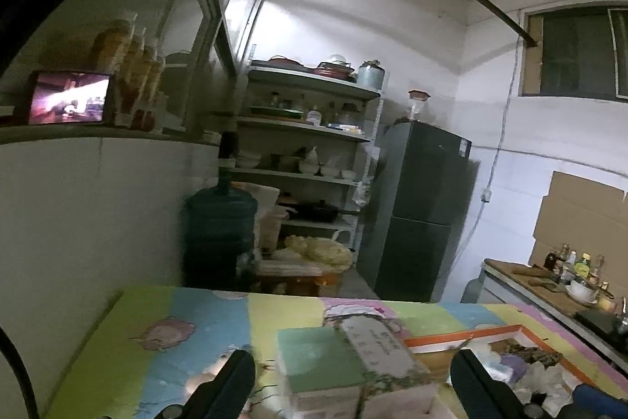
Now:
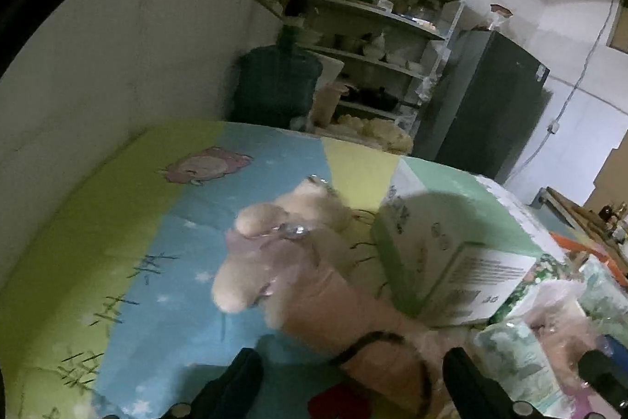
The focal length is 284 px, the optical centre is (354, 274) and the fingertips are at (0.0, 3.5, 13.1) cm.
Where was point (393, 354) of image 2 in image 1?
out of view
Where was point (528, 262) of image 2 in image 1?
[354, 389]
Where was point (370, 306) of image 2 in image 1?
out of view
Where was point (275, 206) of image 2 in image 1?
[207, 371]
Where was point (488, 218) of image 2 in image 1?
[319, 369]
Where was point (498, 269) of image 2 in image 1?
[329, 398]
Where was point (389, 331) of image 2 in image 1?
out of view
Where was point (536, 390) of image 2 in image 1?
out of view
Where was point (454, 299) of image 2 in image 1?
[309, 418]
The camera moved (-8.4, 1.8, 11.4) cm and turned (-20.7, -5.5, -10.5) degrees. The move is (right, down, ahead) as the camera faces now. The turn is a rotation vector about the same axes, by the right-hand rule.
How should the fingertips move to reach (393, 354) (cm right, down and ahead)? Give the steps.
Same point in image 1: out of view, so can't triangulate
Estimated depth ~ 11.1 cm
Right of the camera = (x - centre x) * depth / focal length = (393 - 354) * 11.1 / 284 = 1.5 cm
Down from the camera = (y - centre y) * depth / focal length = (354 - 274) * 11.1 / 284 = 3.1 cm
From the fingertips = (right, down, depth) - fingertips = (1.5, 3.1, 11.1) - (0.0, 3.5, 13.1) = (1.5, -0.4, -2.0) cm
Between the fingers? yes
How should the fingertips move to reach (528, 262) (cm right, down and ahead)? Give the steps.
Same point in image 1: (354, 389)
Lens distortion: too large to triangulate
Estimated depth ~ 13.4 cm
Right of the camera ~ 9.5 cm
Down from the camera ~ -0.7 cm
From the fingertips = (right, down, depth) - fingertips = (9.5, -0.7, 13.4) - (0.0, 3.5, 13.1) = (9.5, -4.2, 0.3) cm
Between the fingers? no
